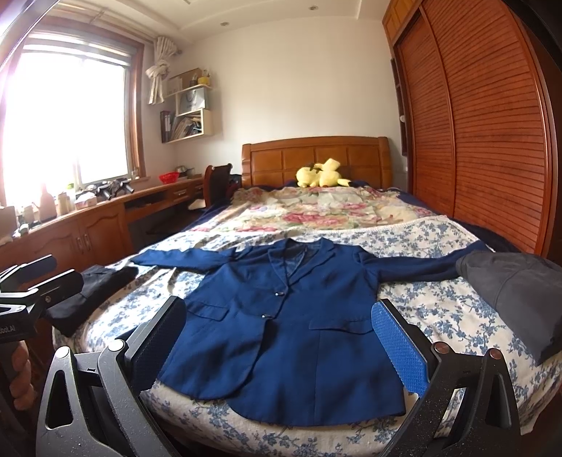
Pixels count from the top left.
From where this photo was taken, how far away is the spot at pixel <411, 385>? approx. 6 centimetres
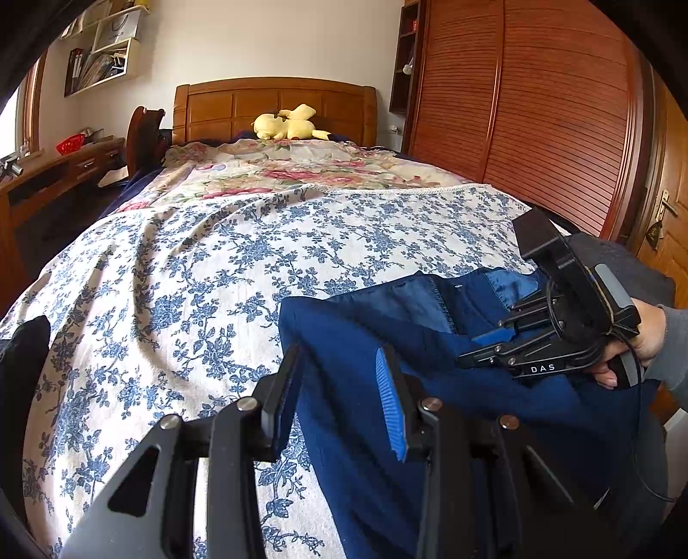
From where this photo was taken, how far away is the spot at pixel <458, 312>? approx. 29 centimetres
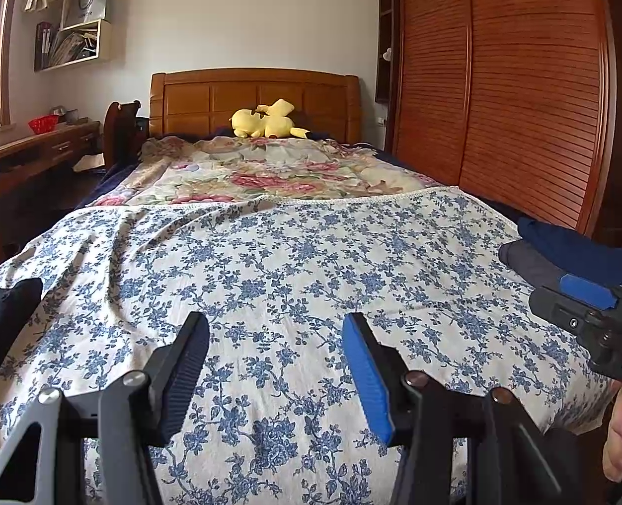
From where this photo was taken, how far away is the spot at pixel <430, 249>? approx. 71 centimetres
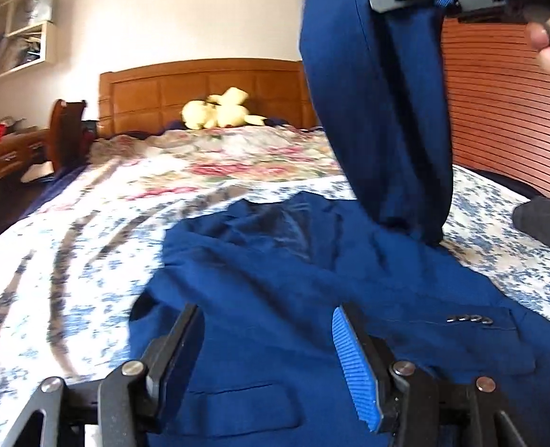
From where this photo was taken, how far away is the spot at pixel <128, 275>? approx. 39 centimetres
